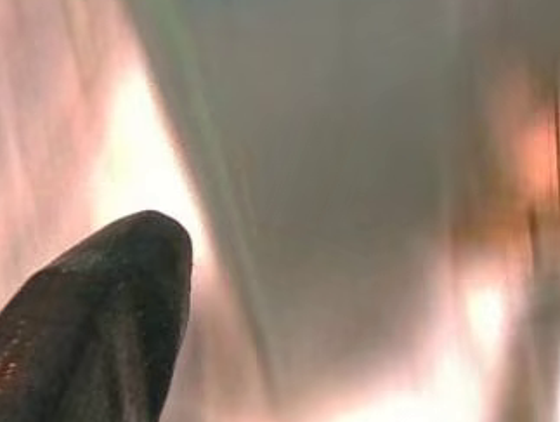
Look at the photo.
> Give me the depth of the spot at pixel column 321, row 325. Answer in cm. Tell me briefly.
It's 93 cm away.
> Distance of the spot at pixel column 21, row 384 from the lens (cm)? Tell me briefly.
Somewhere near 7 cm.
> Of the spot at pixel column 25, row 396 and the spot at pixel column 403, row 315, which one is farther from the camera? Tell me briefly.
The spot at pixel column 403, row 315 is deeper.
> Along the viewing direction, how far away is the spot at pixel column 325, row 414 (cm)? Tell me briefly.
I'd say 87 cm.
> How far does the camera sit from the spot at pixel column 65, row 315 (cm)? Tell me briefly.
That's 7 cm.
